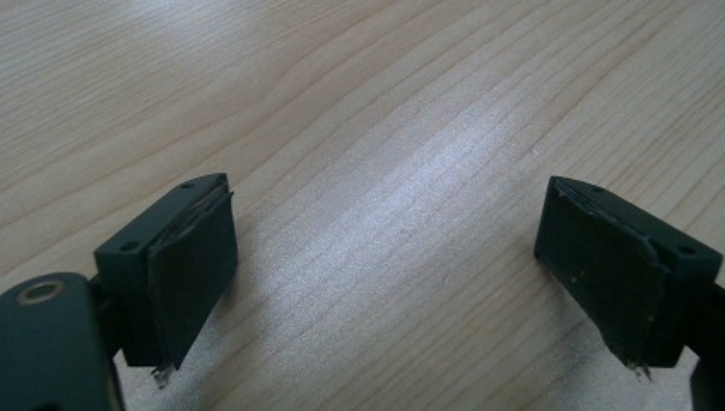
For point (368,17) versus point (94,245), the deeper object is point (368,17).
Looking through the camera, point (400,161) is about 4.5 in away.
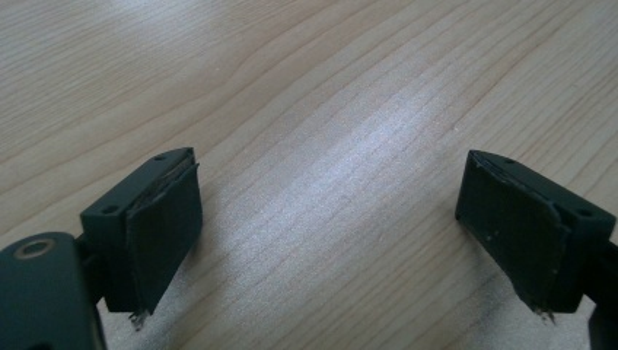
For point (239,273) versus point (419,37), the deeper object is point (419,37).
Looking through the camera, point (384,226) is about 4.0 in away.
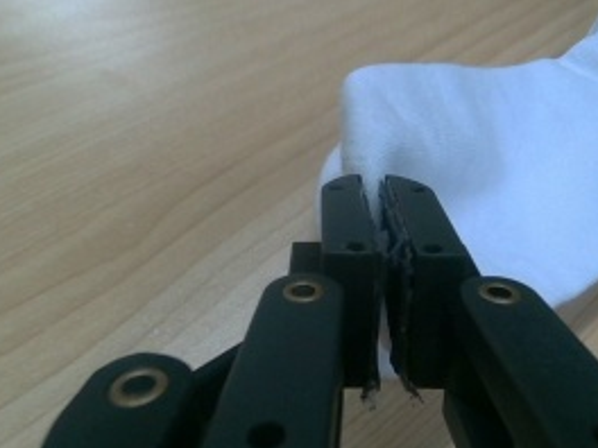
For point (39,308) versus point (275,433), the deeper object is point (39,308).
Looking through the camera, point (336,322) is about 2.8 in away.
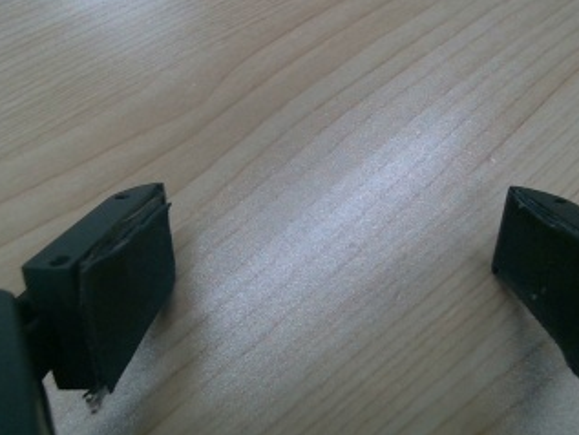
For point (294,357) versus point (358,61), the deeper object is point (358,61).
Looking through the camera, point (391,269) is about 4.0 in away.
